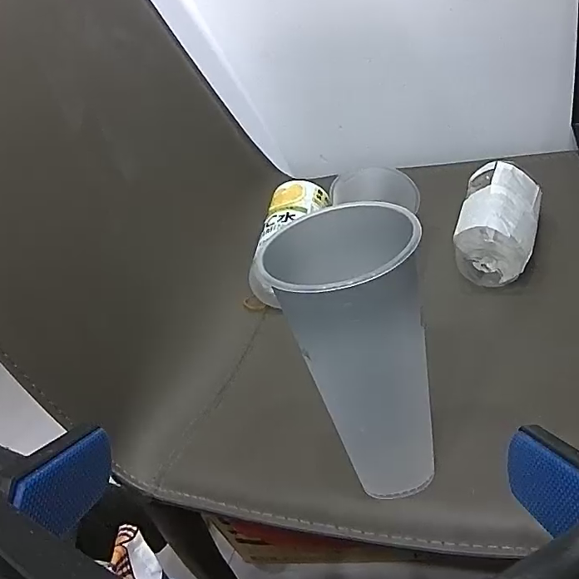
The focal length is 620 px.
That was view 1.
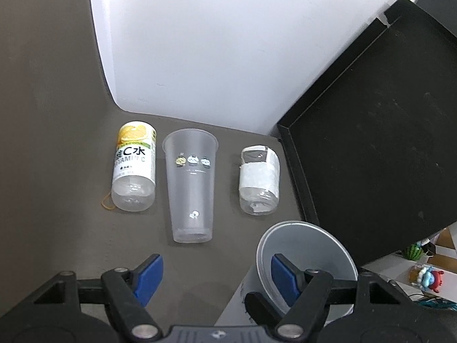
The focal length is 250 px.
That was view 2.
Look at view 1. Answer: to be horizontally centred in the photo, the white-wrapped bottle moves left.
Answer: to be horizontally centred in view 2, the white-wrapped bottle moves right.
